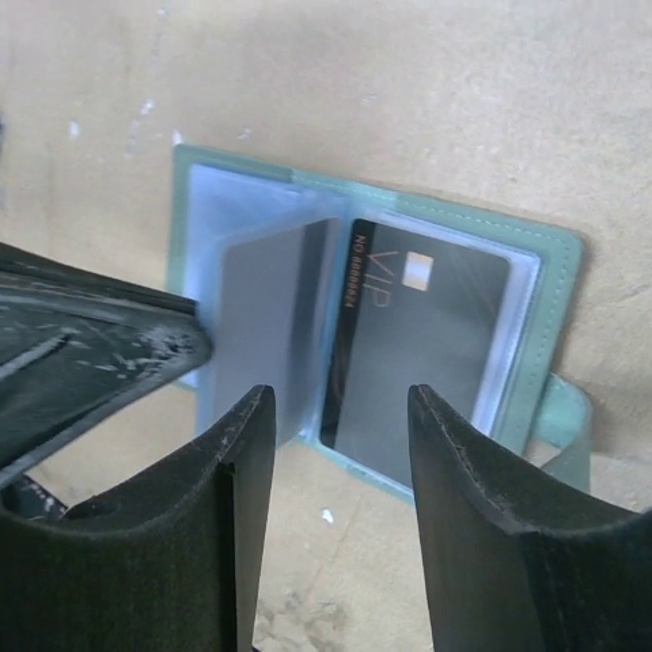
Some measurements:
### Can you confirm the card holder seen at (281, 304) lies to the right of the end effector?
no

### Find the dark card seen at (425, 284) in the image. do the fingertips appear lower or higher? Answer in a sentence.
The fingertips are lower in the image.

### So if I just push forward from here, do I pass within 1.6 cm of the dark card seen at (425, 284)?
no

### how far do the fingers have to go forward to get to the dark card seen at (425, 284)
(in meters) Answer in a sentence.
The forward offset of the dark card seen at (425, 284) from the gripper's fingertips along the approach axis is 0.048 m.

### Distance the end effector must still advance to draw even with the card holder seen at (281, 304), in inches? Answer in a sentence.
The fingertips would draw even with the card holder seen at (281, 304) after a forward move of 1.5 in.

